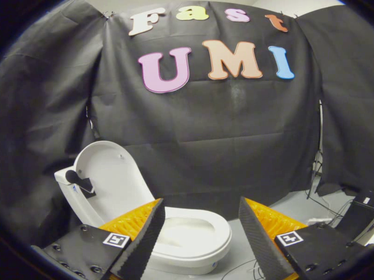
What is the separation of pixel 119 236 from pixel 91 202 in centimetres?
49.7

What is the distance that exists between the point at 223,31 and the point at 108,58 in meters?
0.761

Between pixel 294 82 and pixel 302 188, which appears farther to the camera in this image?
pixel 302 188

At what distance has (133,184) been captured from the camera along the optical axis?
64.3 cm

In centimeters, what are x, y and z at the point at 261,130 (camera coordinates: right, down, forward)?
(41.8, -6.1, 78.7)

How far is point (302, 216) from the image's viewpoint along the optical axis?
0.695 m

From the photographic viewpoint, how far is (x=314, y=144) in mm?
840

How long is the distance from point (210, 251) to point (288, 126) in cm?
86.0

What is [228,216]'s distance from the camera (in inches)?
34.10

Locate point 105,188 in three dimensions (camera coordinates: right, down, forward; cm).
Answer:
(-32.9, 21.6, 51.8)

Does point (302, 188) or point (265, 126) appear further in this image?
point (302, 188)

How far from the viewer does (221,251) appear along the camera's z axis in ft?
1.093

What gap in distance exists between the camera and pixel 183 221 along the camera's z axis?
0.537m

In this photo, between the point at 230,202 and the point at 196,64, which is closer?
the point at 196,64

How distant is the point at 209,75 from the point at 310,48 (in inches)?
37.66

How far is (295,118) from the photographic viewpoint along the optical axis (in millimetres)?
772

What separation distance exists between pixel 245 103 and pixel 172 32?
695 millimetres

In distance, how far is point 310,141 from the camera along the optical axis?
2.712ft

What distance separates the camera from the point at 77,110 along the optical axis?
0.676 meters

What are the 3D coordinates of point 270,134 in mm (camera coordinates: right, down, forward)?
(480, -38, 786)

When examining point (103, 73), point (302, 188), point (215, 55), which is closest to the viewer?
point (215, 55)

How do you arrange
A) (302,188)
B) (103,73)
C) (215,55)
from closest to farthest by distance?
1. (215,55)
2. (103,73)
3. (302,188)

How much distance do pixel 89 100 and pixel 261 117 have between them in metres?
1.049
